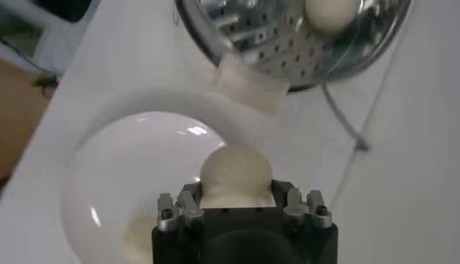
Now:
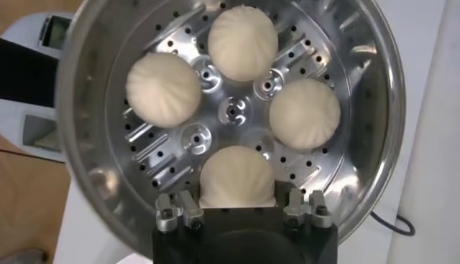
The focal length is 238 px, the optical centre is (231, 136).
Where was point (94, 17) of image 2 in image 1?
out of view
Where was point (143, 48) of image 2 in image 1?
out of view
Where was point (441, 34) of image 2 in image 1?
[411, 18]
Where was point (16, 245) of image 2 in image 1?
out of view
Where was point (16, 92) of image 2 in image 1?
out of view
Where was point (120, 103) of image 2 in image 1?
out of view
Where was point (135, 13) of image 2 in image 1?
out of view
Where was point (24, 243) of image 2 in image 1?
out of view
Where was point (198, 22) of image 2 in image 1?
out of view
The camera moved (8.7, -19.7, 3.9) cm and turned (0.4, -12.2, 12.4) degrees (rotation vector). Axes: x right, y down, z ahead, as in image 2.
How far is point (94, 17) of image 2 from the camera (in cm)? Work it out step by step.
Match in image 1: out of view, so can't triangulate
Depth by eye ≈ 19.8 cm
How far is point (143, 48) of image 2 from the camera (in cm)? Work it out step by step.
Match in image 1: out of view, so can't triangulate
Depth by eye ≈ 26.3 cm
